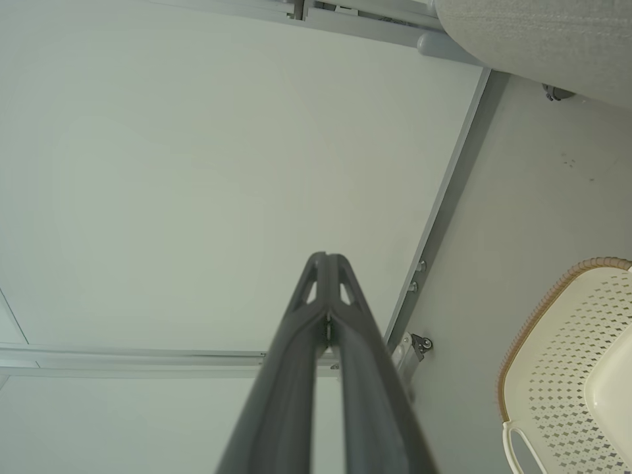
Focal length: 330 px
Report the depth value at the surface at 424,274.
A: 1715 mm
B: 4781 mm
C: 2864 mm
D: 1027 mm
D
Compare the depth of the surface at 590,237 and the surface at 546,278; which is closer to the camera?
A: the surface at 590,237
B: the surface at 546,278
A
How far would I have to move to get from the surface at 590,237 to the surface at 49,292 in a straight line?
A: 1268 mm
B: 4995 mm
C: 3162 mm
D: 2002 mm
A
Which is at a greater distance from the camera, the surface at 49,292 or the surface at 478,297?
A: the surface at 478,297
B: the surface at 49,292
B
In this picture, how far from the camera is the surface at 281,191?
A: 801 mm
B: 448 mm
A
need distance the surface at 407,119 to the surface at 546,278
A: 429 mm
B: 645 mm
A
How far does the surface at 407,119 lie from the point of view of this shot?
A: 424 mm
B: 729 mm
B
